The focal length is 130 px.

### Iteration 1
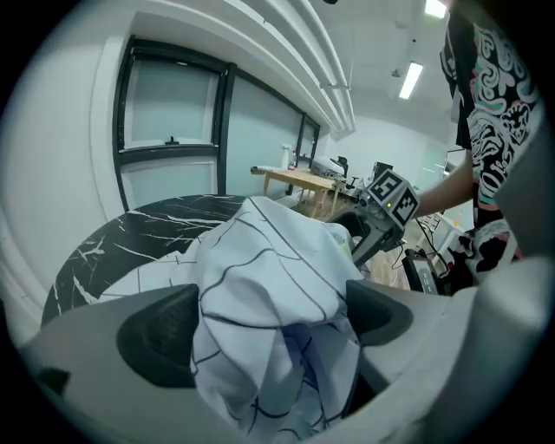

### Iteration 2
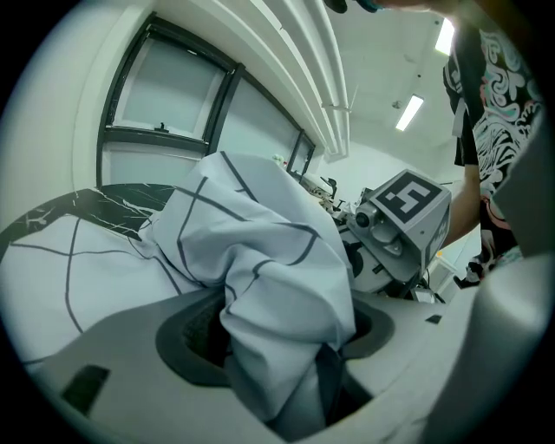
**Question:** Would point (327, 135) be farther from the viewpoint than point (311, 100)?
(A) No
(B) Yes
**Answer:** B

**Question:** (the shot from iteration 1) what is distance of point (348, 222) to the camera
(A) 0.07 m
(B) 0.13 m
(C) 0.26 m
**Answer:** C

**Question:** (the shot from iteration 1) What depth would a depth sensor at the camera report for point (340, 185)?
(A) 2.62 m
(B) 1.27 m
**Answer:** B

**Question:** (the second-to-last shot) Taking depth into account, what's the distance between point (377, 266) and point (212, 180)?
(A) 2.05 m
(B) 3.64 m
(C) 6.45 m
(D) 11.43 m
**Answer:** A

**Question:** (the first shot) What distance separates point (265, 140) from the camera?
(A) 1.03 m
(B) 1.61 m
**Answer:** B

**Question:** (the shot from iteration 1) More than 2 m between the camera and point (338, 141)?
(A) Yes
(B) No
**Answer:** A

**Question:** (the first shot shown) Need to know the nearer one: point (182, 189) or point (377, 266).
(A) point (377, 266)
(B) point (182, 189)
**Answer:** B

